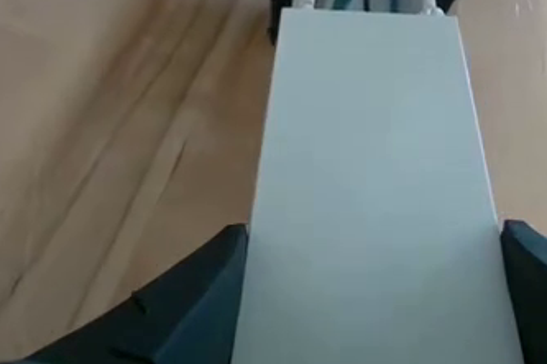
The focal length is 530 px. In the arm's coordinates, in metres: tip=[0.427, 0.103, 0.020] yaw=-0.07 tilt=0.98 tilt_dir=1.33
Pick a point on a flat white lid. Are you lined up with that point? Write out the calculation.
Flat white lid: pixel (372, 199)
Spot straight below the gripper: (390, 257)
Error right in the image ≈ -0.007 m
Error up in the image ≈ 0.006 m
Image right, in the arm's axes = (cos(yaw), sin(yaw)) = (cos(-0.07), sin(-0.07)) = (0.998, -0.070)
Image up, in the arm's axes = (-sin(yaw), cos(yaw)) = (0.070, 0.998)
Move = error right * image right + error up * image up = -0.007 * (0.998, -0.070) + 0.006 * (0.070, 0.998) = (-0.007, 0.006) m
Target = tip + move = (0.427, 0.103) + (-0.007, 0.006) = (0.420, 0.109) m
Length of the move = sqrt((-0.007)^2 + 0.006^2) = 0.009 m
Lined up (within 0.02 m)? 0.009 < 0.02, so yes
